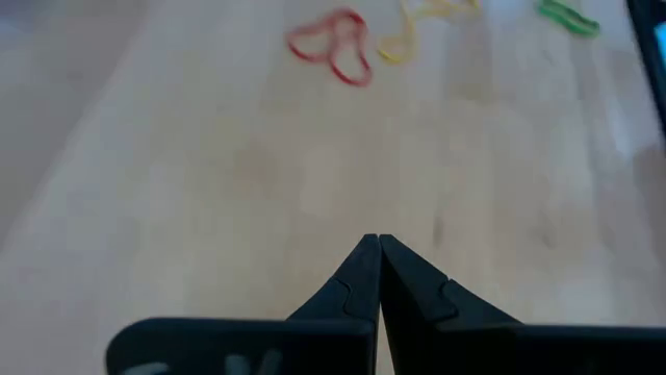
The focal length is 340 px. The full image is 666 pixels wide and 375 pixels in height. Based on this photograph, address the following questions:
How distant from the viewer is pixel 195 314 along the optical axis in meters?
0.18

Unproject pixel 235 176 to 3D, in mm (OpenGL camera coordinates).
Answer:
(-63, 9, -212)

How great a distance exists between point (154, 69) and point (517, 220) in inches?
10.99

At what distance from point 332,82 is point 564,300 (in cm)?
22.6

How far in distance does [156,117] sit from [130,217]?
2.68 inches

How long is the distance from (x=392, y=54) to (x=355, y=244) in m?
0.17

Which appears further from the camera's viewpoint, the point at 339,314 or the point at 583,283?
the point at 583,283

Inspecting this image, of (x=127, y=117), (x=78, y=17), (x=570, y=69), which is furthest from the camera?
(x=570, y=69)

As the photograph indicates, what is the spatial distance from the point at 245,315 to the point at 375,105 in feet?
0.57

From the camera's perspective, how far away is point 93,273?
174 mm

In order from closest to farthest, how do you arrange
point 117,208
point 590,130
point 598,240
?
1. point 117,208
2. point 598,240
3. point 590,130

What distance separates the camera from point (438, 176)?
24.6 centimetres

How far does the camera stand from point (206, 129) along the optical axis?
0.724ft

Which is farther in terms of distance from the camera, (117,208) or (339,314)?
(117,208)

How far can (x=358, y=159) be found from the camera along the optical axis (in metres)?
0.24

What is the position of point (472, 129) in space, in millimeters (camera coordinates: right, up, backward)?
(111, 50, -271)

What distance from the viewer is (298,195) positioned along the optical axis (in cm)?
21.6

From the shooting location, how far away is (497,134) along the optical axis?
10.81 inches

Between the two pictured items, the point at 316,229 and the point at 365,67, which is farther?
the point at 365,67

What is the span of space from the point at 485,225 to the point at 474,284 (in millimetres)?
44

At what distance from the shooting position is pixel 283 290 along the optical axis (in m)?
0.19

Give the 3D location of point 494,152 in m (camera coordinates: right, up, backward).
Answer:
(0.126, 0.031, -0.267)

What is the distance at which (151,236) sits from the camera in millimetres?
188
